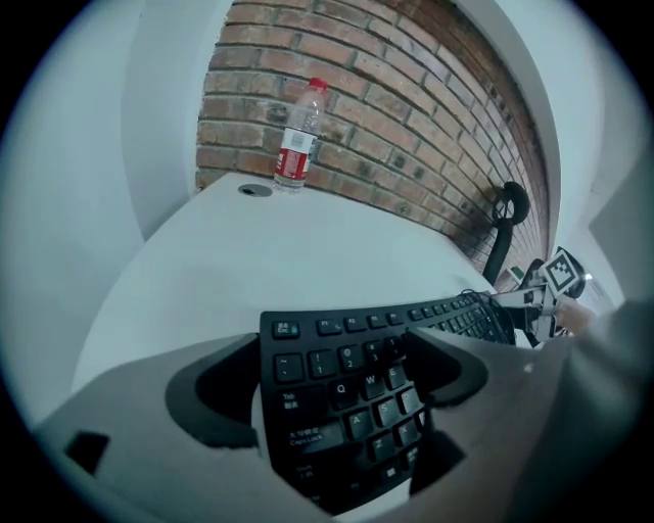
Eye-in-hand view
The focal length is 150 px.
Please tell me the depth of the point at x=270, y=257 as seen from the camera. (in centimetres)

16.2 cm

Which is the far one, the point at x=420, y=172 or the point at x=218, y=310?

The point at x=420, y=172

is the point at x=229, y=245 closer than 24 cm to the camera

Yep

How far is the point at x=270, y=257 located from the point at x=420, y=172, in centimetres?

47.2 cm

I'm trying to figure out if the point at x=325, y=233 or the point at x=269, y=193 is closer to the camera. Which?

The point at x=325, y=233

